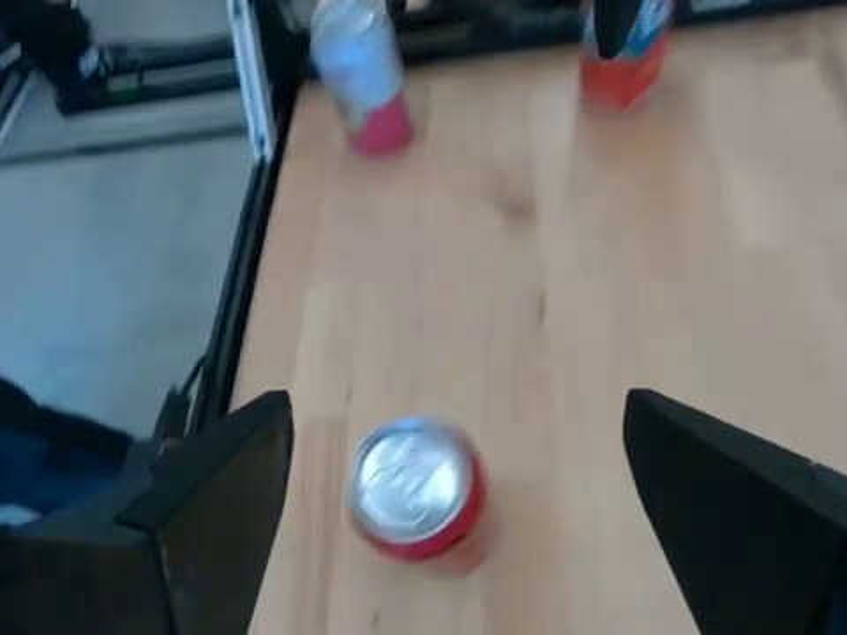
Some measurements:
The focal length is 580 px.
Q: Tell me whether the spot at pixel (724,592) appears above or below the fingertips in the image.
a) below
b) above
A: a) below
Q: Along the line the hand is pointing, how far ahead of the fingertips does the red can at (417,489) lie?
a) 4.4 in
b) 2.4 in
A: a) 4.4 in
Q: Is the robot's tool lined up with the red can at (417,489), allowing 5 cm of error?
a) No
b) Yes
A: a) No
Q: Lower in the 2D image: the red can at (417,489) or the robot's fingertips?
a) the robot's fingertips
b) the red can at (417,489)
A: b) the red can at (417,489)
